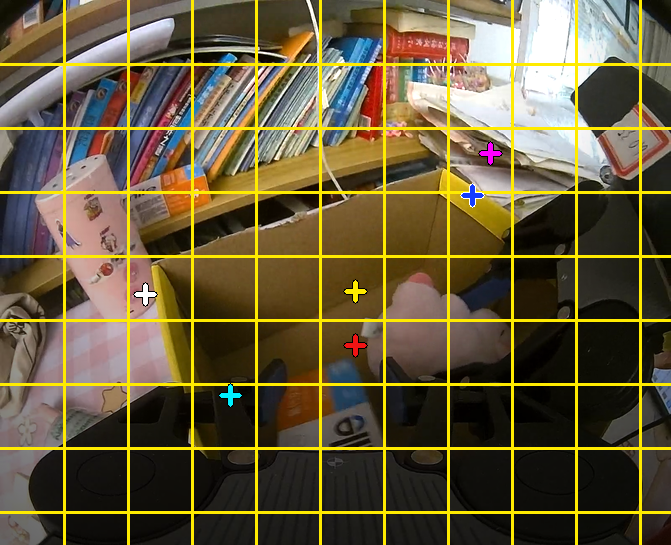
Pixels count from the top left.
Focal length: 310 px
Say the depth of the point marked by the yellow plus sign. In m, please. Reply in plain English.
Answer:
Looking through the camera, the point marked by the yellow plus sign is about 0.298 m away.
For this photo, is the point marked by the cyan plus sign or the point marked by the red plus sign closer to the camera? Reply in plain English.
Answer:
Between the point marked by the cyan plus sign and the point marked by the red plus sign, the one more in the foreground is the point marked by the cyan plus sign.
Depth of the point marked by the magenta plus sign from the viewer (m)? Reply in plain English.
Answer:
From where the picture was taken, the point marked by the magenta plus sign is about 0.321 m away.
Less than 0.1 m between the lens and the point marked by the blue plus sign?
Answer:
no
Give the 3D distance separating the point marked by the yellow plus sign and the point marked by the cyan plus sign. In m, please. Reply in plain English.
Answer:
In the real scene, the point marked by the yellow plus sign and the point marked by the cyan plus sign are separated by 0.218 m, point to point.
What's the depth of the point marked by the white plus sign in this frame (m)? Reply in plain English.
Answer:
In camera coordinates, the point marked by the white plus sign has a depth of 0.292 m.
